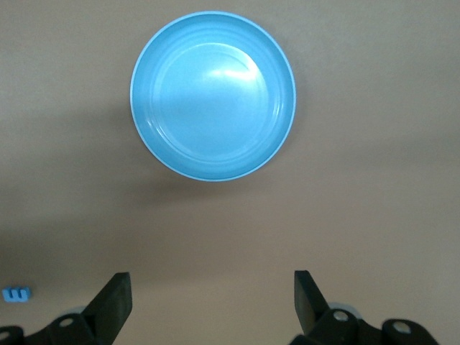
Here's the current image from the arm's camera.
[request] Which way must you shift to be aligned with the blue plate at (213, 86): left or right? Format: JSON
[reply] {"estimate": "left"}
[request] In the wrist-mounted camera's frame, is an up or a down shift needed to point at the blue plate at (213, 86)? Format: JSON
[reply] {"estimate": "up"}
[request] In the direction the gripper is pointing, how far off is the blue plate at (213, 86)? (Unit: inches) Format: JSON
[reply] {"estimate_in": 8.0}
